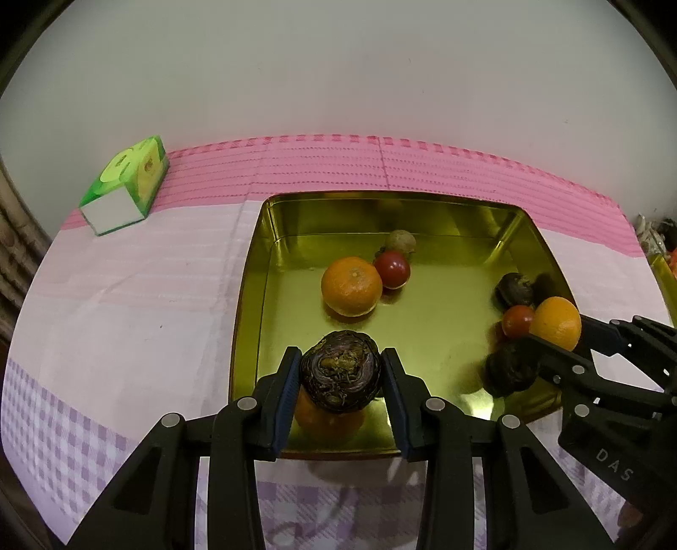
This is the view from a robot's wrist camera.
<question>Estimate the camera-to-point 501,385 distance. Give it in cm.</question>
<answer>15.1cm</answer>
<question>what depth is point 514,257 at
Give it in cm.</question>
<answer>21.6cm</answer>
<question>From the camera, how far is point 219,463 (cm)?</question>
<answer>5.0cm</answer>
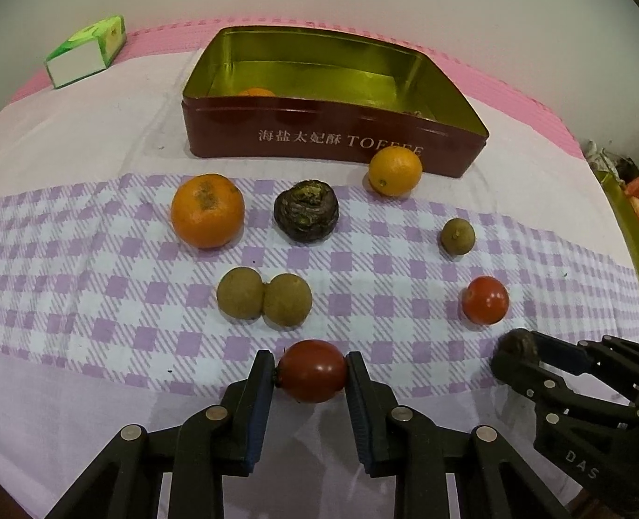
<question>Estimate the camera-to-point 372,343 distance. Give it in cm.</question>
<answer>14.8cm</answer>
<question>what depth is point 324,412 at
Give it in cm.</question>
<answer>12.7cm</answer>
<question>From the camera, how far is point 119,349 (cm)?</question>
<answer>11.7cm</answer>
